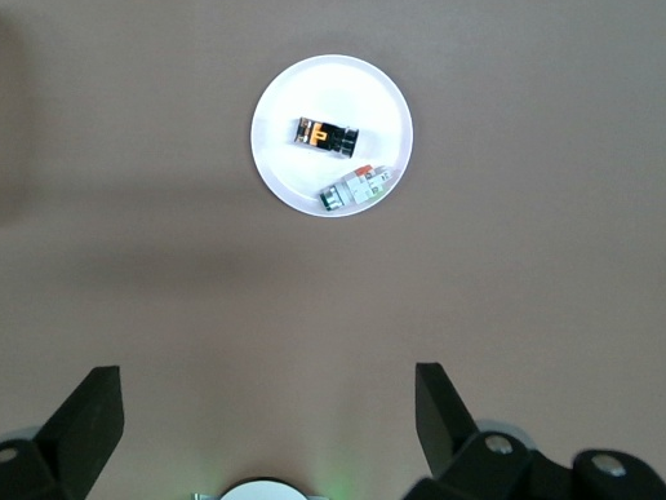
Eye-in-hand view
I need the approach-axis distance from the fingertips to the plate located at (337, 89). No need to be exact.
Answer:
about 424 millimetres
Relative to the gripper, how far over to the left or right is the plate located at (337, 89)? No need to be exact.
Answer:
right by 56 millimetres
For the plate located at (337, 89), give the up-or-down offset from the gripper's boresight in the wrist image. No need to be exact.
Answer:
up by 128 millimetres
